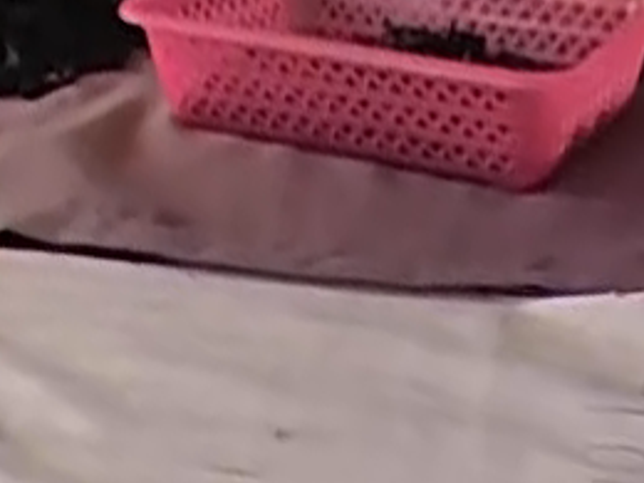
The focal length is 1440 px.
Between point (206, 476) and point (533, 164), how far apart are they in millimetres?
247

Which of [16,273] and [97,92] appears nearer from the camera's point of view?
[16,273]

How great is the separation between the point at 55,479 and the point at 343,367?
127 mm

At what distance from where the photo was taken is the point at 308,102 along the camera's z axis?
76.7 centimetres

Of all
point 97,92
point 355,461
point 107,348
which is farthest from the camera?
point 97,92

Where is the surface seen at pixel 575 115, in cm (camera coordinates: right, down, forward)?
(12.3, -6.1, 69.6)

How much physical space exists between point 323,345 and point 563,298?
0.339 ft

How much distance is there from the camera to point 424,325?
0.609 m

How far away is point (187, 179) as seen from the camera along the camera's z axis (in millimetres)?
805

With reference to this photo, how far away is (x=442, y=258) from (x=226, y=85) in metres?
0.213

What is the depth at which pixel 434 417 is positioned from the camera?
558 mm

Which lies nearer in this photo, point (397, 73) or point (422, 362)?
point (422, 362)

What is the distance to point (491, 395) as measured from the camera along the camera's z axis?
56.0 centimetres

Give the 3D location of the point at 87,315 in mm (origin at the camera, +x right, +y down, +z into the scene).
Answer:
(-104, 33, 648)

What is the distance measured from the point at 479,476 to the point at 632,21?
0.271m

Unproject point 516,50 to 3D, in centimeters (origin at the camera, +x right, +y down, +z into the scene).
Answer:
(10.8, -10.5, 79.8)

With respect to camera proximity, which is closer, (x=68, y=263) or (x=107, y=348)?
(x=107, y=348)

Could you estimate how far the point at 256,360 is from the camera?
60.5 centimetres

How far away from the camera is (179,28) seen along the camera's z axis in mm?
801

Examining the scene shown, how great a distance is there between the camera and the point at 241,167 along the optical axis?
0.790m

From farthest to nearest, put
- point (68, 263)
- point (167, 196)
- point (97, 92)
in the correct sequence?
point (97, 92) → point (167, 196) → point (68, 263)

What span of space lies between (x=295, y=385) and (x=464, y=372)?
0.069 m

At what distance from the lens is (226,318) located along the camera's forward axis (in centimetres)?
63.5
